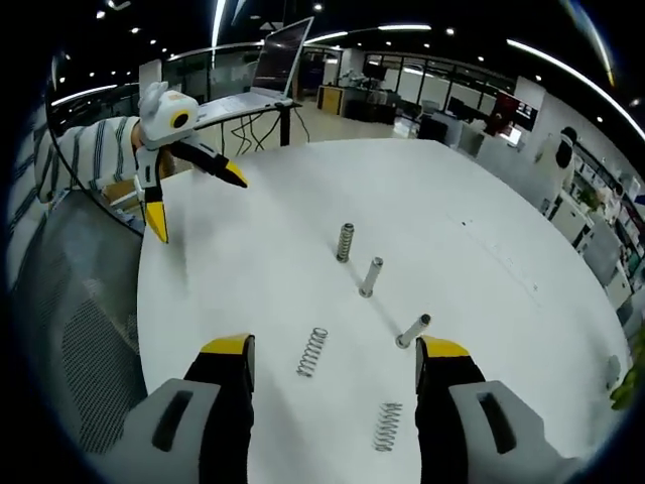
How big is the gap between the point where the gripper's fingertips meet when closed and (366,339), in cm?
10.0

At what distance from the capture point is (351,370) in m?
0.186

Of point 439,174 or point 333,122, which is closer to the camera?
point 439,174

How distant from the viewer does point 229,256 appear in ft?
0.890

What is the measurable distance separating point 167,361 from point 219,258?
6.18 inches

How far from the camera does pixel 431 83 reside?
393.9 centimetres

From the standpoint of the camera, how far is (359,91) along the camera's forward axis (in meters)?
4.082

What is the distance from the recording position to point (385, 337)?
0.214 meters

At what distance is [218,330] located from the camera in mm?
197

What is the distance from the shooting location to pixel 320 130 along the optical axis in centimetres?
336.1

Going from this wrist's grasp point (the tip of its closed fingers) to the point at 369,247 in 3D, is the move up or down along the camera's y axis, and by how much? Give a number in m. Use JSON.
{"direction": "up", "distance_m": 0.060}

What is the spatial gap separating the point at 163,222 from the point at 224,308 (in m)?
0.120

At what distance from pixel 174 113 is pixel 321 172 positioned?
0.350 metres

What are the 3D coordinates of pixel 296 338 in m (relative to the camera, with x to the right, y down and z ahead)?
(-0.036, 0.096, 0.205)

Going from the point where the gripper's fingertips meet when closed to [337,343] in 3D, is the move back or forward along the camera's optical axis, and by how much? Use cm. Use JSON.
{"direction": "forward", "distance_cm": 8.0}

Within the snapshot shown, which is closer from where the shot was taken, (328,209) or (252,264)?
(252,264)

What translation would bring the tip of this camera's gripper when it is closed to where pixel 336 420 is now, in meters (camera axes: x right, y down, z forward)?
(0.000, 0.098, 0.022)

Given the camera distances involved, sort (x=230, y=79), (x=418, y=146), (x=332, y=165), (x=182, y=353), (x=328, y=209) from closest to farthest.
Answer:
(x=182, y=353) → (x=328, y=209) → (x=332, y=165) → (x=418, y=146) → (x=230, y=79)

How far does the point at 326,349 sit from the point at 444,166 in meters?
0.707

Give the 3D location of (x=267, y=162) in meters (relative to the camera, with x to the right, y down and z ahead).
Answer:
(-0.162, -0.210, 0.492)

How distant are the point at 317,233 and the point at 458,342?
250 millimetres

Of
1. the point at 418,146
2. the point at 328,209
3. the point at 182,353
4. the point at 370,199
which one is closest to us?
the point at 182,353

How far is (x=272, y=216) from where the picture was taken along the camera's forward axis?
13.45 inches

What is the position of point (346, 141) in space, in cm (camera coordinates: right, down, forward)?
(4.9, -35.6, 66.4)

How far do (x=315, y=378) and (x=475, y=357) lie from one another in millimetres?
194

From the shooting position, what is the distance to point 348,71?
4.332 meters

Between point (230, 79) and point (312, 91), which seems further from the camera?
point (312, 91)
